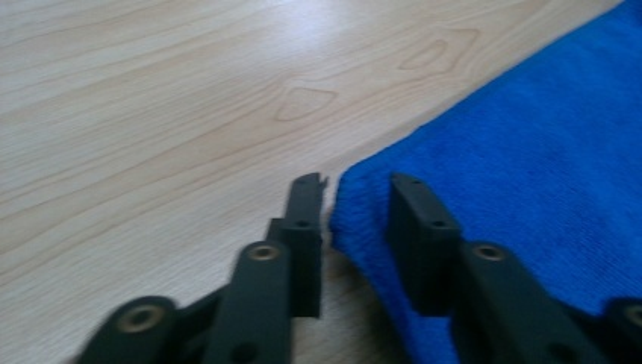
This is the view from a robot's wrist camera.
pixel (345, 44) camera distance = 7 inches
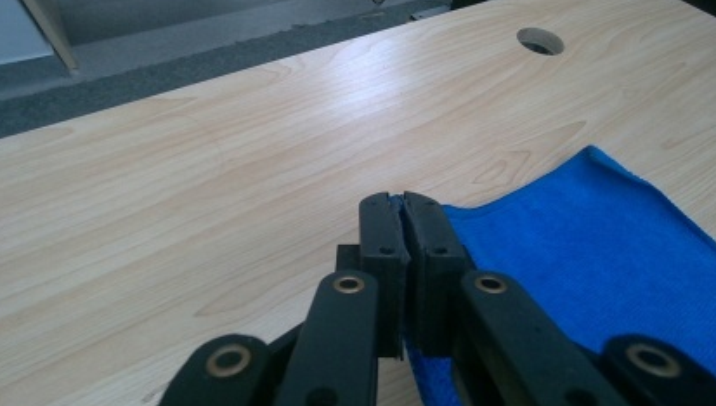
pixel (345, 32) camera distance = 56 inches
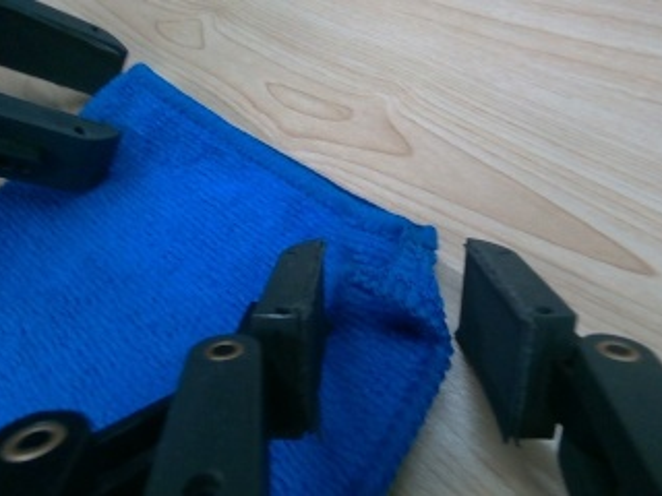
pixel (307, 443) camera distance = 3 inches
